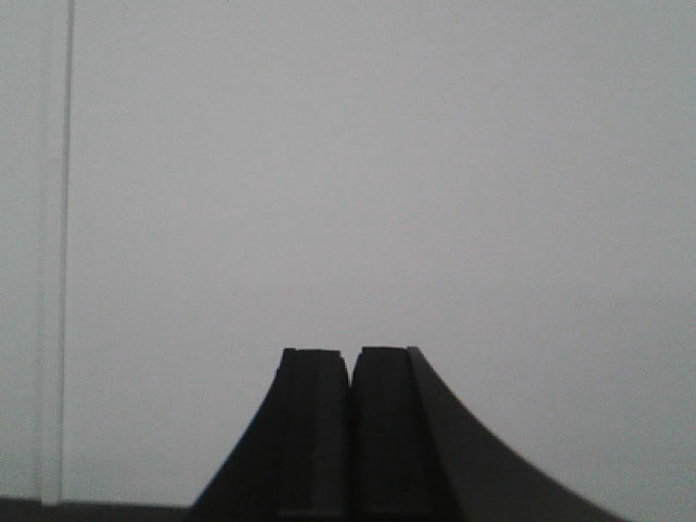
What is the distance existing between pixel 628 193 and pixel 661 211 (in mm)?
59

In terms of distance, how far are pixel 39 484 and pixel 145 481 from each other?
16.8 centimetres

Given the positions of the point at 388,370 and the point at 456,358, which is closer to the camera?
the point at 388,370

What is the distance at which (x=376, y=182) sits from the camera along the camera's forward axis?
0.835 metres

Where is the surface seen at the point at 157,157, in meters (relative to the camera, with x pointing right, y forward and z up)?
(-0.297, 0.837, 0.134)

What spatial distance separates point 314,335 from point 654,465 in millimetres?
573

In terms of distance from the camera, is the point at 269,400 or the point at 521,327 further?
the point at 521,327

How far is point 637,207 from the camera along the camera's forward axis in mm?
831

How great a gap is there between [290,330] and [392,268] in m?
0.187

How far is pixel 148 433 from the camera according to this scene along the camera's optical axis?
0.860 metres

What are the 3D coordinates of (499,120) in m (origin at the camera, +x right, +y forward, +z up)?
(0.233, 0.828, 0.189)

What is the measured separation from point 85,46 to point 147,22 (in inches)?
4.02

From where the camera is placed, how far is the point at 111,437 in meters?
0.861

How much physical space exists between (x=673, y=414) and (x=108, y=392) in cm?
88.9

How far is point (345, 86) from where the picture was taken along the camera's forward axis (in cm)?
83.0

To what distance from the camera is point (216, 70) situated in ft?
2.726

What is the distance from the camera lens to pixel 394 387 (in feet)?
0.319

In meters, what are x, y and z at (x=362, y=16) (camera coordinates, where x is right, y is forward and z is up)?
(0.022, 0.827, 0.348)

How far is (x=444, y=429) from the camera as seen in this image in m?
0.082

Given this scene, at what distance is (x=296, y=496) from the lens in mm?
69
